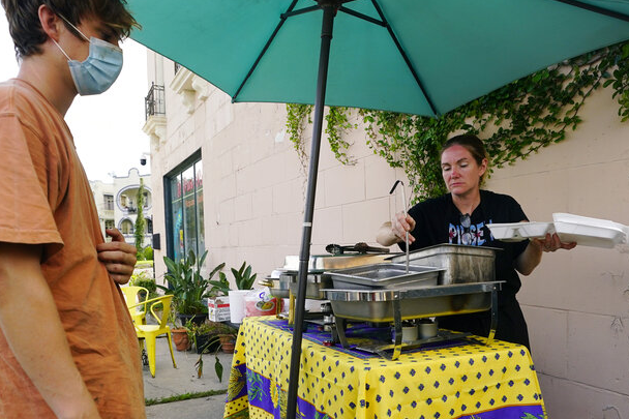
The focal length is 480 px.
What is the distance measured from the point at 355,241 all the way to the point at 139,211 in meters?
17.1

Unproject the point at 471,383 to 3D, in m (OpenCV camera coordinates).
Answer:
(0.56, 0.62, 1.62)

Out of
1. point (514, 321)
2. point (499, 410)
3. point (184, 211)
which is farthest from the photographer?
point (184, 211)

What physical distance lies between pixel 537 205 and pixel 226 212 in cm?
580

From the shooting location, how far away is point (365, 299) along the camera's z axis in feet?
5.17

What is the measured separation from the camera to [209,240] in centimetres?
886

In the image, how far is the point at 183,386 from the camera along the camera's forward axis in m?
4.94

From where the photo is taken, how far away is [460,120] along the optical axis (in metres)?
3.07

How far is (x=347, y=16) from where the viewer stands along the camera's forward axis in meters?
2.46

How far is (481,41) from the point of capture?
7.33ft

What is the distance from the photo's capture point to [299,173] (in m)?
5.54

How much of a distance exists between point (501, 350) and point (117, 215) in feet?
159

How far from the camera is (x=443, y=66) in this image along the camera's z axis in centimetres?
249

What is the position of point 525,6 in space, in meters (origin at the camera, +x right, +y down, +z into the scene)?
(0.84, -0.80, 1.98)

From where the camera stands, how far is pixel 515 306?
2236mm

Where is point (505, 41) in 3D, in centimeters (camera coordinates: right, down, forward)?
(84, -73, 217)

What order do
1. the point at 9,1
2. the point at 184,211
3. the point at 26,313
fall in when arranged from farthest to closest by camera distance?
1. the point at 184,211
2. the point at 9,1
3. the point at 26,313

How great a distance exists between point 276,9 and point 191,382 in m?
4.04

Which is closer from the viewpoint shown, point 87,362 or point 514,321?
point 87,362

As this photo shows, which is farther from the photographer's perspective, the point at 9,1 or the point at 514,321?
the point at 514,321

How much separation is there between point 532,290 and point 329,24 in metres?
1.87

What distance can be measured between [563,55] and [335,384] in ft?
5.45
